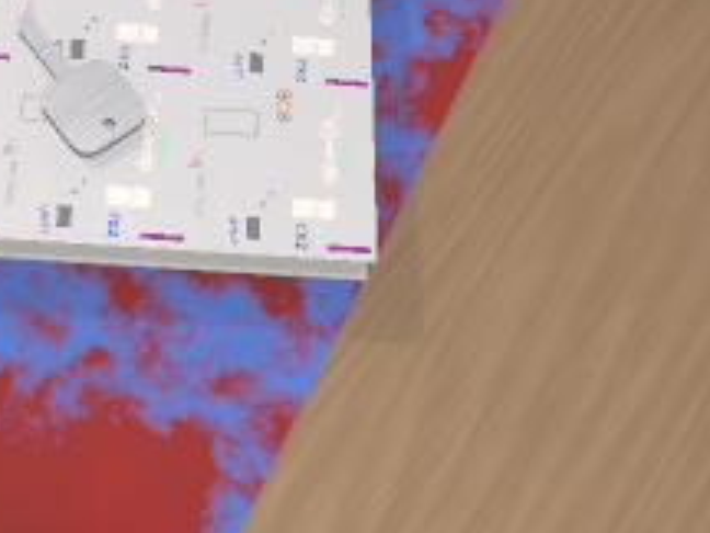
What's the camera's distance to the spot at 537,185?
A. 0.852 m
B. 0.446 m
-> B. 0.446 m
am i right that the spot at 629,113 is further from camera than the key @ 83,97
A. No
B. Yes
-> B. Yes
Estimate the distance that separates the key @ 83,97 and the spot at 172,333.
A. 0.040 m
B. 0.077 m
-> B. 0.077 m
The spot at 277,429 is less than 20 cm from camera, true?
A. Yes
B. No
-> B. No
